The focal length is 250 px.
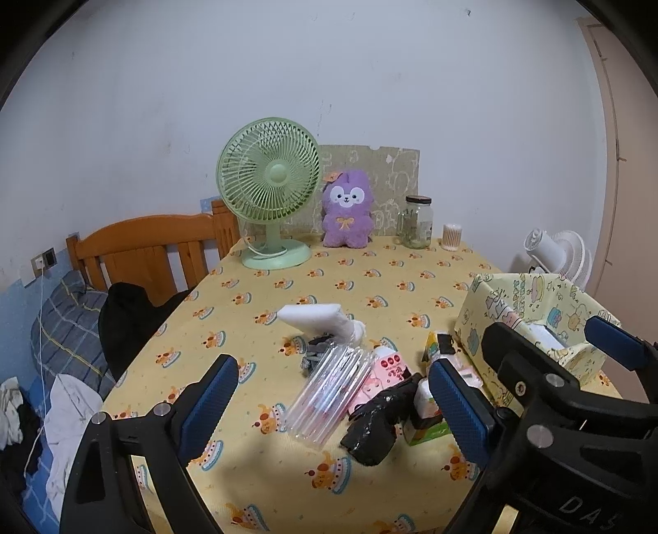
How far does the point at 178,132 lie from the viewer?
0.596 m

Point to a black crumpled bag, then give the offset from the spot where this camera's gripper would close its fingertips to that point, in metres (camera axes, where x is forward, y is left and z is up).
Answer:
[376,427], offset (0.044, -0.035, -0.075)

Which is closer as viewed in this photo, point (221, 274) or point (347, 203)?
point (221, 274)

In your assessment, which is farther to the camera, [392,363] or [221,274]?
[221,274]

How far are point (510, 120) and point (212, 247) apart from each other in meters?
1.135

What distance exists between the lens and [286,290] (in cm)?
47.1

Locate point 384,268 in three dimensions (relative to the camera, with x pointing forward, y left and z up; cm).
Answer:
(55.0, -11.5, 4.2)

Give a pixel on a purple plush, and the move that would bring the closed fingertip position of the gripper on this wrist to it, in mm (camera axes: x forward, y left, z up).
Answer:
(348, 210), offset (511, -42, 237)

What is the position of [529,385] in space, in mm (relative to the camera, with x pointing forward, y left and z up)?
(58, -63, -31)

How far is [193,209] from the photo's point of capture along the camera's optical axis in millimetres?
721

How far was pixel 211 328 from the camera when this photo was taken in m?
0.360

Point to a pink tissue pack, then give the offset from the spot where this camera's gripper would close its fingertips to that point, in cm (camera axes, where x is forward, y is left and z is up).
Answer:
[383,376], offset (12.1, -5.4, -5.9)

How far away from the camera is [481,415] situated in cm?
6.5

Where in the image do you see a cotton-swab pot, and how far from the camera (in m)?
[451,237], 0.656 m

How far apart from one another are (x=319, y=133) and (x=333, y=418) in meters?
0.710

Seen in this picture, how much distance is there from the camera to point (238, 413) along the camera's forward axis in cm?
22.9

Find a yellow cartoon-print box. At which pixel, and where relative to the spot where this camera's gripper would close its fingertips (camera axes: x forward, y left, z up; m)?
(535,312), offset (0.174, -0.321, -0.005)

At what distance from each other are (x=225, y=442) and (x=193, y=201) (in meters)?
0.760

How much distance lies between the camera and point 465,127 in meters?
0.609

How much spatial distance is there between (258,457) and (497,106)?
3.490 ft

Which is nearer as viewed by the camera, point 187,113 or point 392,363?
point 392,363

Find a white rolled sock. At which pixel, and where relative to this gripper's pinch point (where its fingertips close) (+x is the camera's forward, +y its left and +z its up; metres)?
(321,319), offset (0.129, 0.011, 0.002)

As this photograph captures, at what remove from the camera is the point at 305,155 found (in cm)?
46.4
